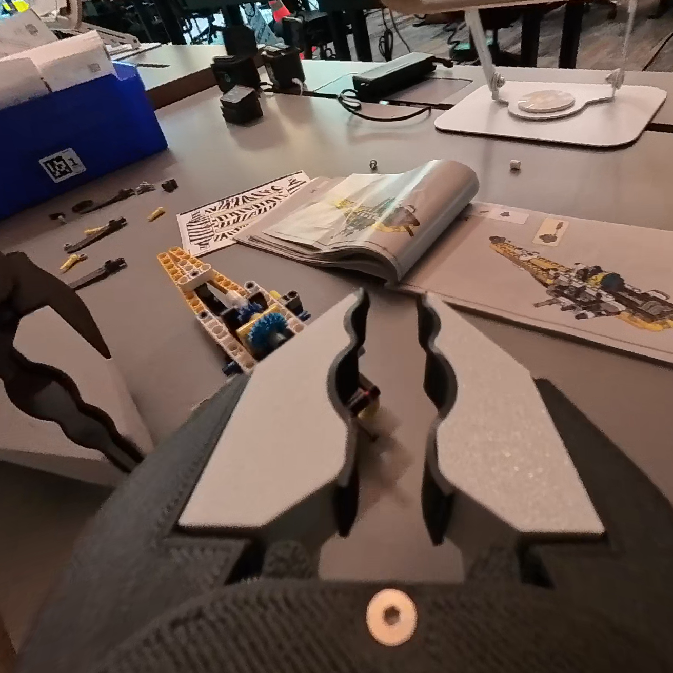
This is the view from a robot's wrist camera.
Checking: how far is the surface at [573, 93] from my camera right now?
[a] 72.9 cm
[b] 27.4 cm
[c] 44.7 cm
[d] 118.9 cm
c
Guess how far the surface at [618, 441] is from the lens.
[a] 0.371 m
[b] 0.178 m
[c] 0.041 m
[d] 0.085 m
b
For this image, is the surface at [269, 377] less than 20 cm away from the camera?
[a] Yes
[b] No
a
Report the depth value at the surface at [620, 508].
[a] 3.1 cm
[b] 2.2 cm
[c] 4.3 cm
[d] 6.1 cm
d
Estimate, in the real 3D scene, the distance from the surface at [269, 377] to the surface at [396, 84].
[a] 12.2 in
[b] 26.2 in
b
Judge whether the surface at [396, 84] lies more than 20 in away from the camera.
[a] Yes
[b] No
a
